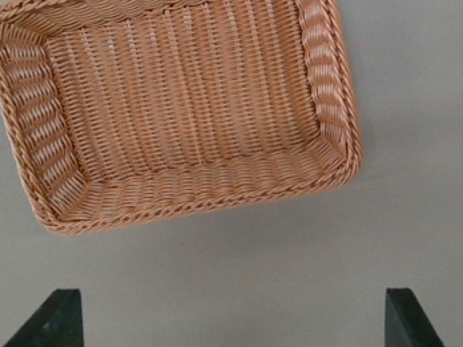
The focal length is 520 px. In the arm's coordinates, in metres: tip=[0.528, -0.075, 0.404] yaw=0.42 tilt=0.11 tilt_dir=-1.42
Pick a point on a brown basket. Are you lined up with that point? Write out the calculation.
Brown basket: pixel (178, 89)
Spot straight below the gripper: (268, 91)
Error right in the image ~ -0.098 m
Error up in the image ~ 0.003 m
Image right, in the arm's axes = (cos(yaw), sin(yaw)) = (cos(0.42), sin(0.42)) = (0.913, 0.408)
Image up, in the arm's axes = (-sin(yaw), cos(yaw)) = (-0.408, 0.913)
Move = error right * image right + error up * image up = -0.098 * (0.913, 0.408) + 0.003 * (-0.408, 0.913) = (-0.091, -0.037) m
New position = tip + move = (0.528, -0.075) + (-0.091, -0.037) = (0.437, -0.112) m
Length of the move = sqrt((-0.091)**2 + (-0.037)**2) = 0.098 m
Lined up (within 0.02 m)? 0.098 >= 0.02, so no
